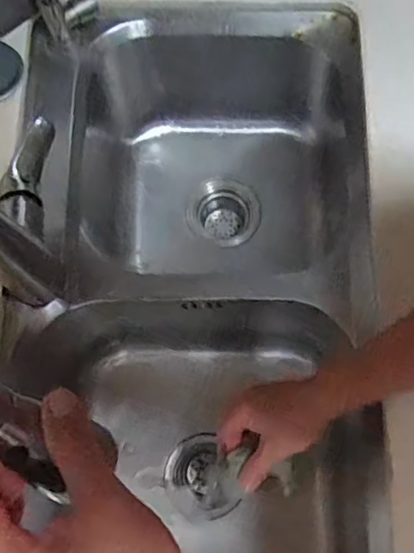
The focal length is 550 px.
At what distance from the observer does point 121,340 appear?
30.51 inches

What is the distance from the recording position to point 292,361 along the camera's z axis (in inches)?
29.75

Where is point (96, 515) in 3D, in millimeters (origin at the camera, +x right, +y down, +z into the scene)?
(-50, 109, 247)

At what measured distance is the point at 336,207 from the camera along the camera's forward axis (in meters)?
0.78

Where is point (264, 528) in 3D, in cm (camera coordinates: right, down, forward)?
(7.5, 33.3, 69.6)

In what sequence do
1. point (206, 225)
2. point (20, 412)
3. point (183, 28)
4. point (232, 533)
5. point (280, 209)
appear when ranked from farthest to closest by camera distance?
point (206, 225), point (280, 209), point (183, 28), point (232, 533), point (20, 412)

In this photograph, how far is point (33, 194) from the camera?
1.912 ft

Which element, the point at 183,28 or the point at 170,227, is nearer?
the point at 183,28

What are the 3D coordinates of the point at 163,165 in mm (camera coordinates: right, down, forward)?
(-65, -167, 897)

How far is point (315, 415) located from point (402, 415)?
0.274 ft

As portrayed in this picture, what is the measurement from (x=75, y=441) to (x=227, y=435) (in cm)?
30.7

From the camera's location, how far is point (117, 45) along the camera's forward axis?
2.407 feet

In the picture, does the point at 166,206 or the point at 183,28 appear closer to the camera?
the point at 183,28

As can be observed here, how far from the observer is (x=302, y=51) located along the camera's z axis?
751 mm

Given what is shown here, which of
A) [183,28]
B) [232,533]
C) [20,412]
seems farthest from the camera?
[183,28]

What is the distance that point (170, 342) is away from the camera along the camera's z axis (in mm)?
777

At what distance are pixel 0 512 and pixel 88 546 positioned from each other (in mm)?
42

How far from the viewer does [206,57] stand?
80.5cm

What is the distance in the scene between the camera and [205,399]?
77.8 centimetres

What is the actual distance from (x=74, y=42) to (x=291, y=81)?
29.3 cm

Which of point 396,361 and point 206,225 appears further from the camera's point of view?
point 206,225

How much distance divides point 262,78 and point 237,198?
0.17 metres

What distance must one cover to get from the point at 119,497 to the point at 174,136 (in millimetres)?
696
